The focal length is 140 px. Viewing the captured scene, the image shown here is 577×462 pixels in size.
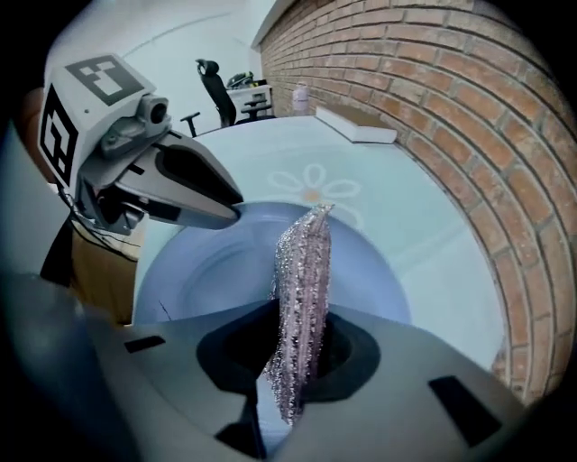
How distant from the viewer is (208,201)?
99 millimetres

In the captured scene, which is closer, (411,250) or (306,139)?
(411,250)

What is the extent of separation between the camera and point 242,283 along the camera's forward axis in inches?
4.81

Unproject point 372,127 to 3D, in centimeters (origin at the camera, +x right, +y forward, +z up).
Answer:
(19.0, 24.4, 24.3)

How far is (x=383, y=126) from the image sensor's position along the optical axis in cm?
25.8

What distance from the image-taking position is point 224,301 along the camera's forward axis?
0.372ft

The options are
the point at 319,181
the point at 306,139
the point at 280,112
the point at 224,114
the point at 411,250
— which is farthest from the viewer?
the point at 280,112

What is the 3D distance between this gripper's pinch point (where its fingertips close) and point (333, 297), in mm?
47

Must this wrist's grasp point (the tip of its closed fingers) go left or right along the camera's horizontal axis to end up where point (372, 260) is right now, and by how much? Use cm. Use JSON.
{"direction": "right", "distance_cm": 8.0}

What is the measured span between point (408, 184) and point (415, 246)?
0.143 meters

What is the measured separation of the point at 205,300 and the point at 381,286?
0.542 ft

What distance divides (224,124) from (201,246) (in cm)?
138.4

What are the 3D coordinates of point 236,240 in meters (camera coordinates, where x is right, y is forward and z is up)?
(-0.056, 0.136, -0.008)

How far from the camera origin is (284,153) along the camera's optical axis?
24.1cm

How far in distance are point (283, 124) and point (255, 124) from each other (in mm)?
85

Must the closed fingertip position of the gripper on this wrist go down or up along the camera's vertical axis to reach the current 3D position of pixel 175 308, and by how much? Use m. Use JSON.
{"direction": "down", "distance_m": 0.023}

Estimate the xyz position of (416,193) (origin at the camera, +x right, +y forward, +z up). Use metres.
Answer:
(0.231, 0.196, 0.072)

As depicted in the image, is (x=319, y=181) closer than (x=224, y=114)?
Yes

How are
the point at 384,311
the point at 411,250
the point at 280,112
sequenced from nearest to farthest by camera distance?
the point at 384,311
the point at 411,250
the point at 280,112

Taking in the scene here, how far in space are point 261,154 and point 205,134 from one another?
0.262 meters

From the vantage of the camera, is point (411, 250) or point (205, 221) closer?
point (205, 221)

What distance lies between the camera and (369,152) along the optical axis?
0.845 feet

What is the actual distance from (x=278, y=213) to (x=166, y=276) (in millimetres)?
133

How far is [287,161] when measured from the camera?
0.226 m

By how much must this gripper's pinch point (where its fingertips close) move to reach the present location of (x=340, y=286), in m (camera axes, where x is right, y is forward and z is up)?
(0.053, 0.012, 0.003)

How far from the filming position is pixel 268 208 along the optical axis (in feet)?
0.434

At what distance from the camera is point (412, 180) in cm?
21.5
